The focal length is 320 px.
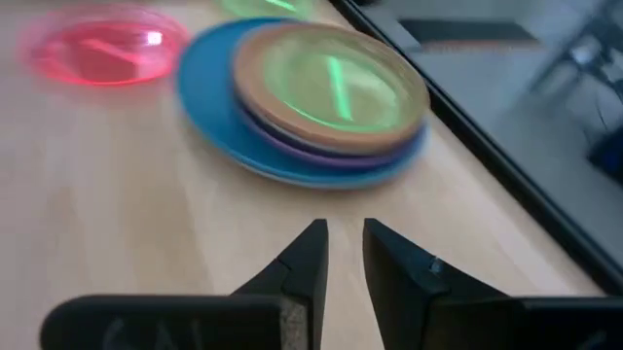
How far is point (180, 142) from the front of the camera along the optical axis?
0.926ft

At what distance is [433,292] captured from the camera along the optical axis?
59 millimetres

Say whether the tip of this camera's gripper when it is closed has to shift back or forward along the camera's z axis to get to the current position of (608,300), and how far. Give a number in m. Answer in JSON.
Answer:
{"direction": "back", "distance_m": 0.075}

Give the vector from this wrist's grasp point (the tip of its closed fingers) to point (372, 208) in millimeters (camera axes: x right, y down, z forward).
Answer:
(42, 10, 169)

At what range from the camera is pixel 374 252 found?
8.9 cm

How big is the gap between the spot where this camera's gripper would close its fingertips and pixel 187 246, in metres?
0.157

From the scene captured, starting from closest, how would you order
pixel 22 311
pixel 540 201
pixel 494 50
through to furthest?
pixel 22 311, pixel 540 201, pixel 494 50

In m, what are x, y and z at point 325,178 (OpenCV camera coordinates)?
(0.010, 0.002, 0.263)

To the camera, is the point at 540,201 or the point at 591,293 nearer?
the point at 591,293

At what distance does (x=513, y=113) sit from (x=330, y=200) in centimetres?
229.4

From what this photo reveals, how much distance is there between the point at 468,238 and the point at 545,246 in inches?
3.05

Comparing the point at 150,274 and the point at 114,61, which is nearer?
the point at 150,274

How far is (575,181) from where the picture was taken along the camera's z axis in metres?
1.745

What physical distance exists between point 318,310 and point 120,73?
34.8 cm

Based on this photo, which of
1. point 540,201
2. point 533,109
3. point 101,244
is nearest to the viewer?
point 101,244

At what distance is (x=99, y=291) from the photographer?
7.69 inches

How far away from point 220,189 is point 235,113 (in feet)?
0.252

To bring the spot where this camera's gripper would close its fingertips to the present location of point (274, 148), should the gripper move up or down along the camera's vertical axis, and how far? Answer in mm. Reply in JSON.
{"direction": "up", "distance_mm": 42}

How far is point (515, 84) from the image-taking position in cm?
235.4

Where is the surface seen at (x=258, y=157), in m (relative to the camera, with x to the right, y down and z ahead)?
(-0.045, -0.016, 0.261)

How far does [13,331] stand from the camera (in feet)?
0.573

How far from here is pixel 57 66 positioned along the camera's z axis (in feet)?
1.015

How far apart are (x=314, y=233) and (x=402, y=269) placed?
1.16 inches

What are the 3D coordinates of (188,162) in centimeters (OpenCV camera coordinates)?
(-10.8, -1.2, 27.0)

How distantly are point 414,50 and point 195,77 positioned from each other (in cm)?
243.2

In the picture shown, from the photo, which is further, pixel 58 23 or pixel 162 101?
pixel 58 23

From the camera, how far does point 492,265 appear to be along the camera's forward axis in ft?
0.863
